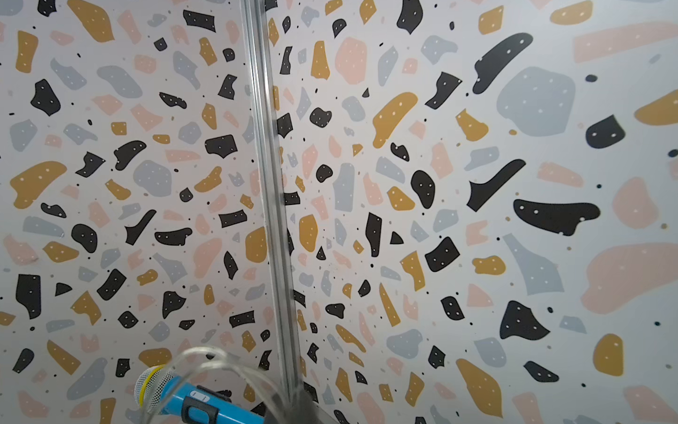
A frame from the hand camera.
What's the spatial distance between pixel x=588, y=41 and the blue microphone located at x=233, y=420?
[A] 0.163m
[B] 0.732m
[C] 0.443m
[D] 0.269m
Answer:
[C] 0.443m
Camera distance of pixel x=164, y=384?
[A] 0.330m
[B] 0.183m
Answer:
[A] 0.330m
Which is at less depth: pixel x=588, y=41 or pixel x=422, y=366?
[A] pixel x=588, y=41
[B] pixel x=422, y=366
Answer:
[A] pixel x=588, y=41
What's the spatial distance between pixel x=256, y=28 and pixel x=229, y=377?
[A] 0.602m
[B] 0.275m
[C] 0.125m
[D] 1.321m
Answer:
[A] 0.602m
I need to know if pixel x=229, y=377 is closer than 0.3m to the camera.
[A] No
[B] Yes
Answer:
[A] No
